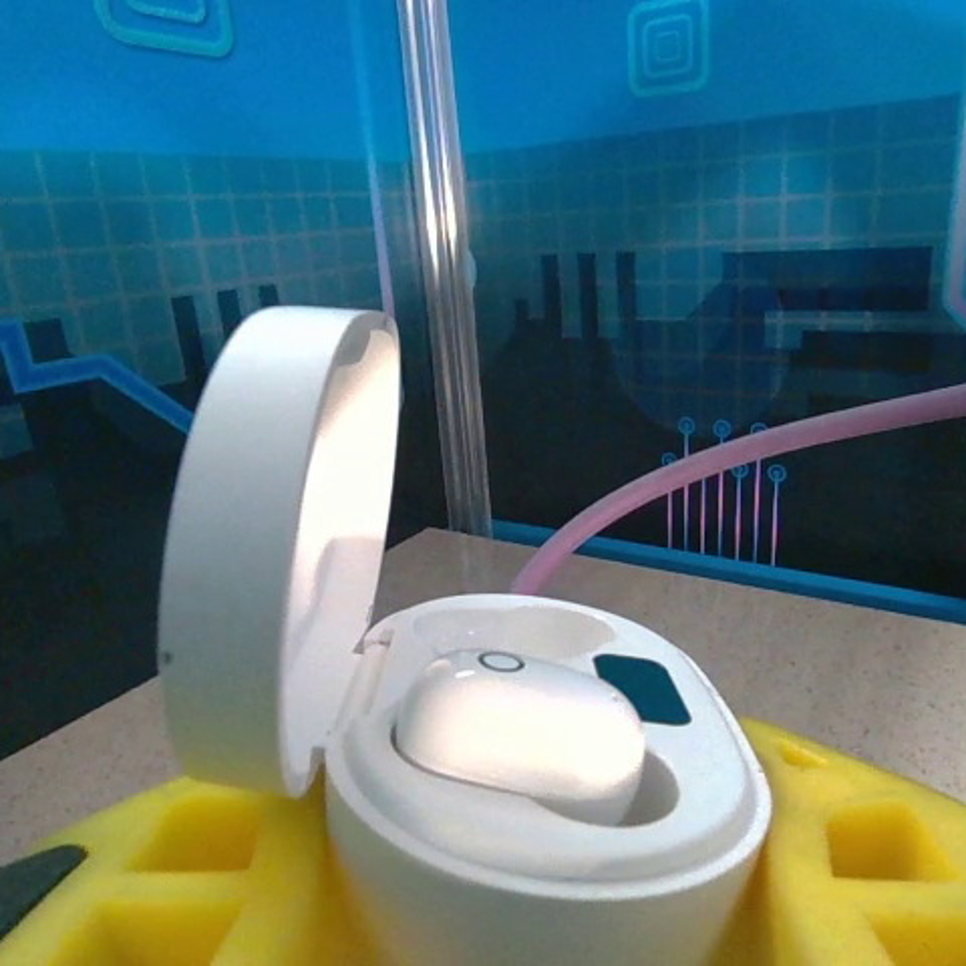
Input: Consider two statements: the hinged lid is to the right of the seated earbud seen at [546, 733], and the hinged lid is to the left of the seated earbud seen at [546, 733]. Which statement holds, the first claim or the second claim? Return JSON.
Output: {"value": "the second claim"}
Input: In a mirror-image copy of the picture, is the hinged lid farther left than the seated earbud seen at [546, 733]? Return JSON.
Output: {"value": "no"}
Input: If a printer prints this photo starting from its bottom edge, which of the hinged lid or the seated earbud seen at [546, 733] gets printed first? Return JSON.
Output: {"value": "the seated earbud"}
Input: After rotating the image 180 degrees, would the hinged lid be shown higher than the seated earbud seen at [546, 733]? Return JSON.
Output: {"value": "no"}
